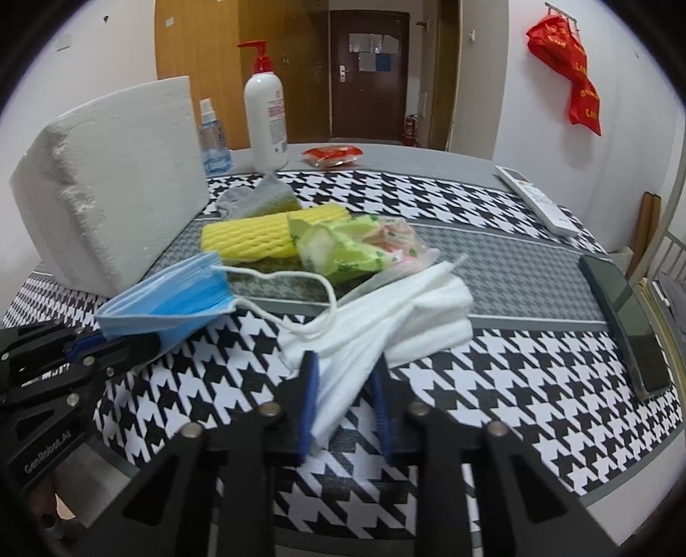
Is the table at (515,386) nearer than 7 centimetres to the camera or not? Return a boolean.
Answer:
false
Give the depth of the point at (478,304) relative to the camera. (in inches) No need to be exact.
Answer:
6
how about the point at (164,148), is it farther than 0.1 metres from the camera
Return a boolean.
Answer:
true
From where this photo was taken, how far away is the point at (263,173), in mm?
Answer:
327
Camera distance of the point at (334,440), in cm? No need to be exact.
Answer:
10
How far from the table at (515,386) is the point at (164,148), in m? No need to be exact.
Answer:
0.33
